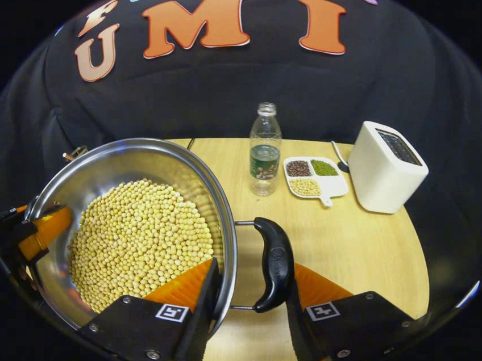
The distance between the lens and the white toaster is 267 mm.
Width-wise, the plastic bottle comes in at 52 mm.
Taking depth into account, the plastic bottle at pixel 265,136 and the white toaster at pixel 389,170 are 245 mm apart.
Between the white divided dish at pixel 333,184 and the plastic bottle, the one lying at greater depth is the white divided dish.
